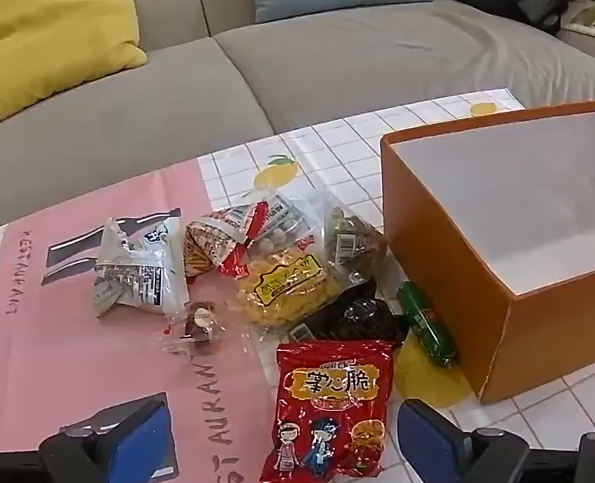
[request] The beige sofa seen at (120,110): less than 0.4 m from camera? (yes/no)
[reply] No.
[request] How far back from the lens is the small chocolate seen at (199,322) in meters?
[reply] About 0.413 m.
[request] From this vantage point, how far off is the green packet seen at (426,322) in meters?
[reply] About 0.390 m.
[request] The silver packet seen at (137,271) and the red packet seen at (327,426): distance in meters?
[reply] About 0.230 m.
